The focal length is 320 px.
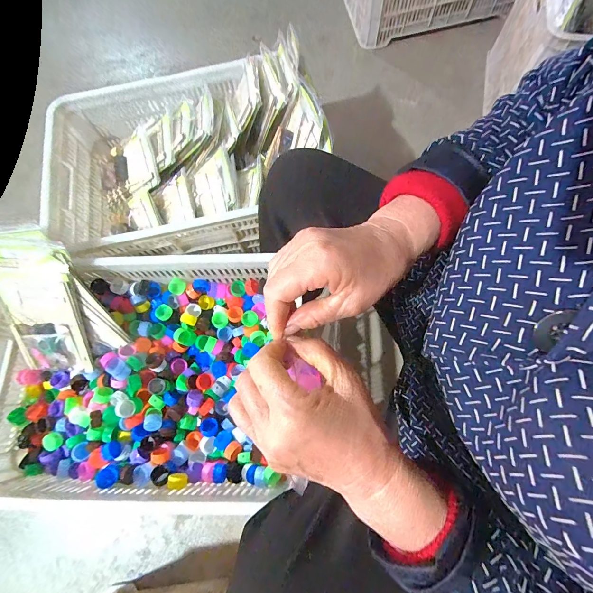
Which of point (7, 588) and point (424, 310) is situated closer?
point (424, 310)

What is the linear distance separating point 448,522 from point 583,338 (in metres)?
0.15

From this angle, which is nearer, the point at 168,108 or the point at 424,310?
the point at 424,310

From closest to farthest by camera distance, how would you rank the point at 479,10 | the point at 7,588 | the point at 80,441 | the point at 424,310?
the point at 424,310 < the point at 80,441 < the point at 7,588 < the point at 479,10

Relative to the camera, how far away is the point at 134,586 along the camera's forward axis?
690 millimetres

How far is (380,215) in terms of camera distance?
260 mm

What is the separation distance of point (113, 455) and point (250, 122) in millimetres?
735

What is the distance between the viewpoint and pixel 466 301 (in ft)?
0.69

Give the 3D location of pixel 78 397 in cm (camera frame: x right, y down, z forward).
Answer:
(-43.7, 20.2, 63.3)

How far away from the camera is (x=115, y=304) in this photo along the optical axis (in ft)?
2.16

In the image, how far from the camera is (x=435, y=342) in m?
0.22

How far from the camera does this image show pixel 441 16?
3.518 ft

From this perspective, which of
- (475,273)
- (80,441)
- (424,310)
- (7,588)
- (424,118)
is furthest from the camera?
(424,118)

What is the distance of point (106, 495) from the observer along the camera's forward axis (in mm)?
514

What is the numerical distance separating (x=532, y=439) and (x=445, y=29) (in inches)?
56.64

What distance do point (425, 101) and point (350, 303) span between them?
1.01 m

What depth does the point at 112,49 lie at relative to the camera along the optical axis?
3.913 ft

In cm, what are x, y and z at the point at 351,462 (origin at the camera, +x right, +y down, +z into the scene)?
(3.6, 10.8, 20.7)

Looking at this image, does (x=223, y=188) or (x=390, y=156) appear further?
(x=390, y=156)

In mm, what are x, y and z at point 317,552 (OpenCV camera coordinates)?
(25, 302, 374)

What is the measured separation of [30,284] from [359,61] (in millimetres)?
1255

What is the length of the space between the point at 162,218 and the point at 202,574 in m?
0.83

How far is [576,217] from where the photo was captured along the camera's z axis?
17.3 centimetres
